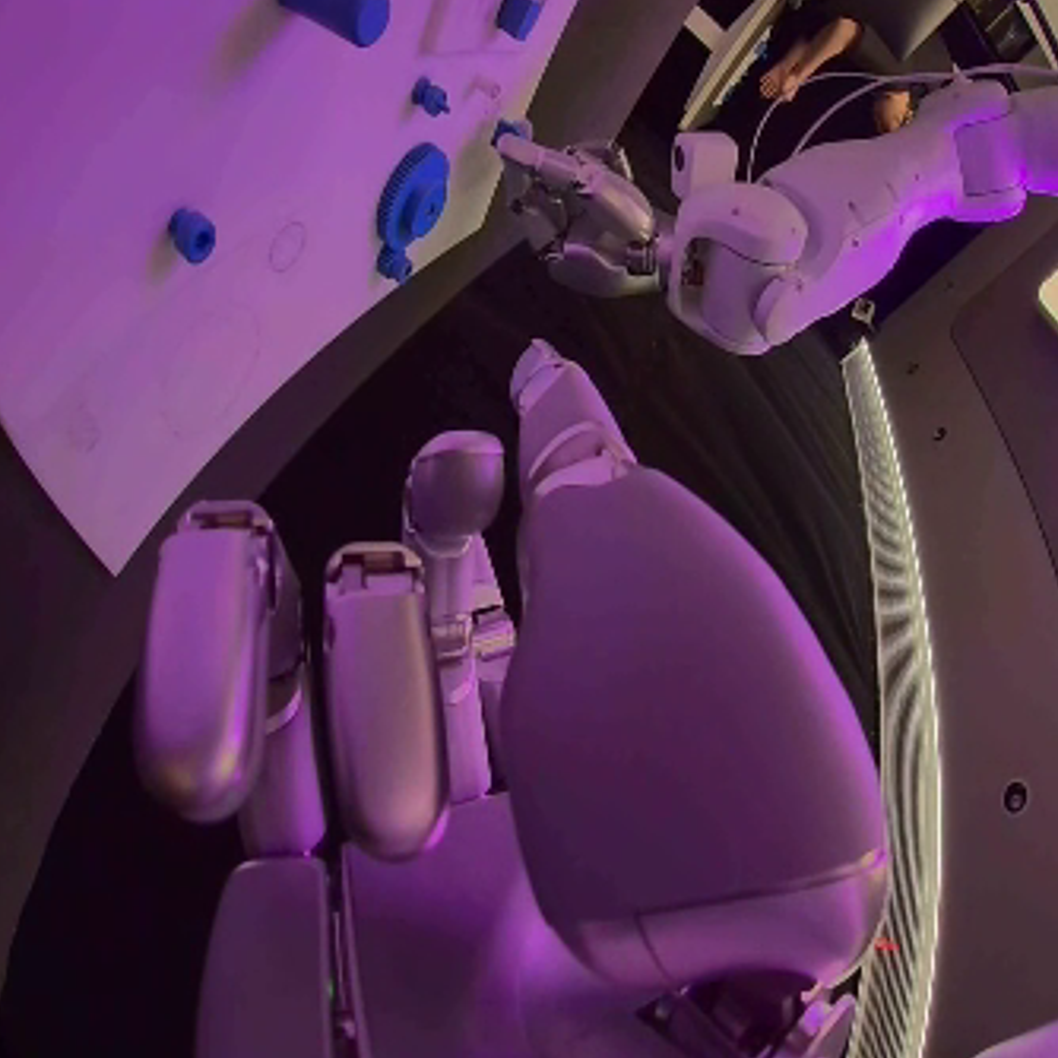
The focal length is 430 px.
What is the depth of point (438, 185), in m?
0.23
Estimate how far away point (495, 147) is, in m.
0.27
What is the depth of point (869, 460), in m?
1.91
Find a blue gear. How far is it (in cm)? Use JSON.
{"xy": [413, 197], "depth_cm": 22.4}
